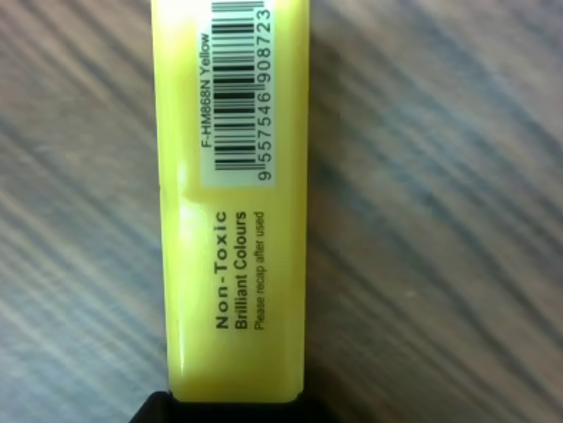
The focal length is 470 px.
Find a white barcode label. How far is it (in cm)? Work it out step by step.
Position in the image: (237, 119)
Opposite edges: (200, 94), (274, 92)
Size in the image = √((274 − 200)² + (94 − 92)²) = 74 px
True size ≈ 1.2 cm
Depth = focal length × true size ÷ size in the image = 470 × 1.2 ÷ 74 = 7.6 cm
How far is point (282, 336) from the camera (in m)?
0.079
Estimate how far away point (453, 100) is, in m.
0.084
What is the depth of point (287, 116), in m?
0.074
